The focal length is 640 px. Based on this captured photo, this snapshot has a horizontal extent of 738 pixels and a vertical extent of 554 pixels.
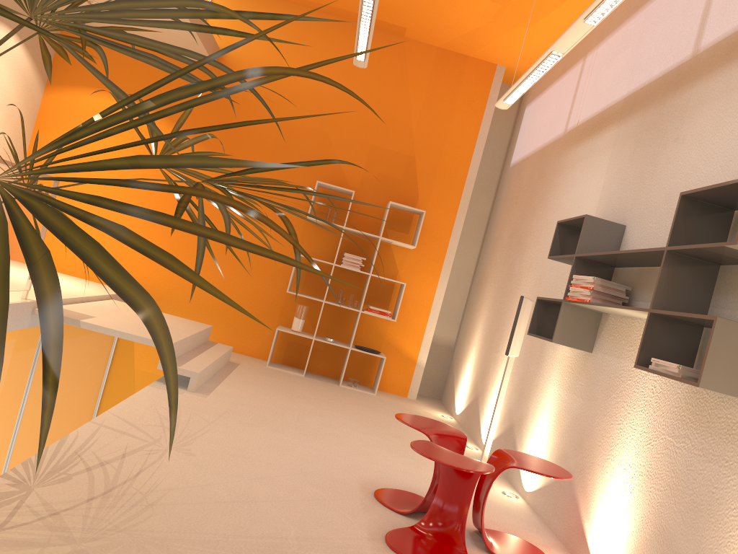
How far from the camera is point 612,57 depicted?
15.8 feet

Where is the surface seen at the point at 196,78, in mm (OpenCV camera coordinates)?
(-469, -538, 1737)

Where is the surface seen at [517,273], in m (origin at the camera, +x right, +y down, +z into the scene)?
(1.34, -0.03, 5.78)

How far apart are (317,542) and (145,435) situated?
4.18 feet

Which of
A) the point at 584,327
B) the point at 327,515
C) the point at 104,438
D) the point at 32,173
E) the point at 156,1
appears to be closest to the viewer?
the point at 32,173

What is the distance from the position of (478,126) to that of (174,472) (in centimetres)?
531

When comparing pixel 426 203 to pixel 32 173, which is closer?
pixel 32 173

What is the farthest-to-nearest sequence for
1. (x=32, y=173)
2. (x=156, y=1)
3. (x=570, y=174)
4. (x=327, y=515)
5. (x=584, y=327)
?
1. (x=570, y=174)
2. (x=584, y=327)
3. (x=327, y=515)
4. (x=156, y=1)
5. (x=32, y=173)

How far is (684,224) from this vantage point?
277 centimetres

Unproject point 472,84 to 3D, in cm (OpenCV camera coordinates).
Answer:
(115, -214, 712)

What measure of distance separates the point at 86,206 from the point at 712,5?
602cm

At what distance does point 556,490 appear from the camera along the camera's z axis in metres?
3.79

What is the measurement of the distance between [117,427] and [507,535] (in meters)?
2.17

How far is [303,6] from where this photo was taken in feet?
23.0

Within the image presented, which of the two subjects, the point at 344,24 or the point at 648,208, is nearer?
the point at 648,208

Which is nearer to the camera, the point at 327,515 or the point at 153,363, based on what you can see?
the point at 327,515

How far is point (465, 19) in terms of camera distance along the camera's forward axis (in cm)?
626

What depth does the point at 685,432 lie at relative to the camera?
2709mm

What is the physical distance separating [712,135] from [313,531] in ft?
8.74

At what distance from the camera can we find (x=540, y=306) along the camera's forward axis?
14.0ft

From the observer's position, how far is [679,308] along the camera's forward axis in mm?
2772

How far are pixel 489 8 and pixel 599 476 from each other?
4350mm

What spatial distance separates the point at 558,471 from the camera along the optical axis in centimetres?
320
